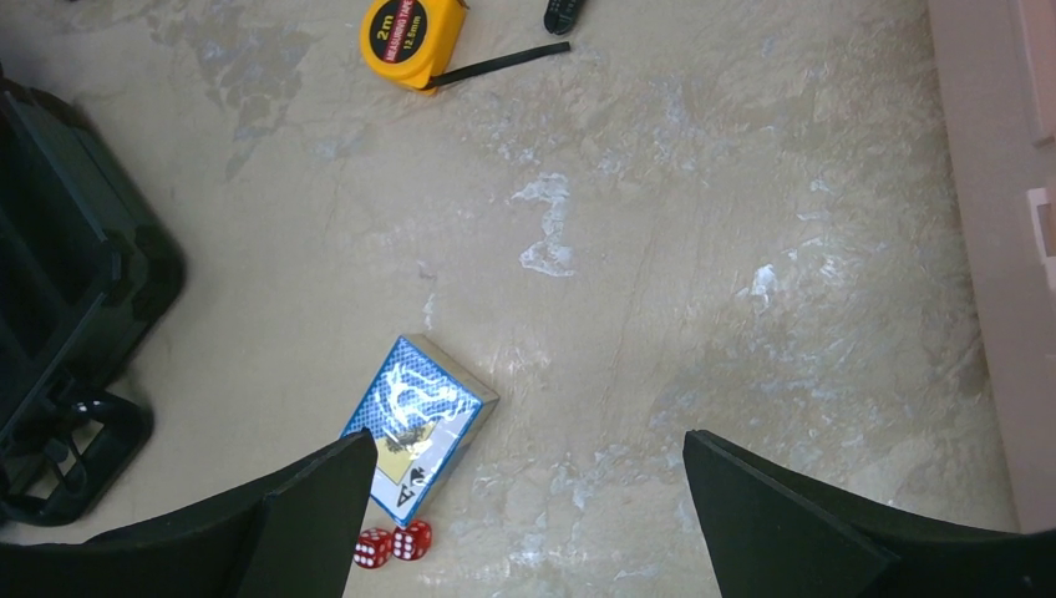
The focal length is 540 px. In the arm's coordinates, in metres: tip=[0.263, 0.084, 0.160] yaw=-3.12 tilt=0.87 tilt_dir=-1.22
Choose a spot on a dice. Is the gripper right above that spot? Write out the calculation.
Dice: at (375, 538)
Where the gripper would land: (632, 392)
Offset right in the image ≈ -0.155 m
Offset up in the image ≈ -0.092 m
Image right, in the arm's axes = (cos(yaw), sin(yaw)) = (cos(-3.12), sin(-3.12)) = (-1.000, -0.022)
Image up, in the arm's axes = (-sin(yaw), cos(yaw)) = (0.022, -1.000)
Move = offset right × image right + offset up × image up = -0.155 × (-1.000, -0.022) + (-0.092) × (0.022, -1.000) = (0.153, 0.095) m
Target = tip + move = (0.263, 0.084) + (0.153, 0.095) = (0.416, 0.179) m
Length of the move = √(0.153² + 0.095²) = 0.180 m
Lined up (within 0.02 m)? 0.180 ≥ 0.02, so no
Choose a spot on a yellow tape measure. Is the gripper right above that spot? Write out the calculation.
Yellow tape measure: at (412, 28)
Where the gripper would land: (632, 392)
Offset right in the image ≈ -0.118 m
Offset up in the image ≈ 0.210 m
Image right, in the arm's axes = (cos(yaw), sin(yaw)) = (cos(-3.12), sin(-3.12)) = (-1.000, -0.022)
Image up, in the arm's axes = (-sin(yaw), cos(yaw)) = (0.022, -1.000)
Move = offset right × image right + offset up × image up = -0.118 × (-1.000, -0.022) + 0.210 × (0.022, -1.000) = (0.123, -0.207) m
Target = tip + move = (0.263, 0.084) + (0.123, -0.207) = (0.386, -0.123) m
Length of the move = √(0.123² + (-0.207)²) = 0.241 m
Lined up (within 0.02 m)? 0.241 ≥ 0.02, so no
